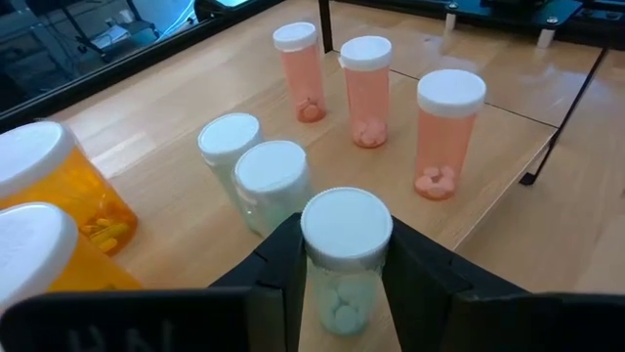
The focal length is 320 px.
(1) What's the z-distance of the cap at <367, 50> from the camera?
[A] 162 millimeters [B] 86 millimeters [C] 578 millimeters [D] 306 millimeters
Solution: [A] 162 millimeters
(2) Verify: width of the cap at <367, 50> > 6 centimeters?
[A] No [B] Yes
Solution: [A] No
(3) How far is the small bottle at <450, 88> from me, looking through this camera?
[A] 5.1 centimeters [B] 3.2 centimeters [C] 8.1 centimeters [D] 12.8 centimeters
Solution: [D] 12.8 centimeters
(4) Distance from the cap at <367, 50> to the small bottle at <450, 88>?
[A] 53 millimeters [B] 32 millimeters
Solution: [A] 53 millimeters
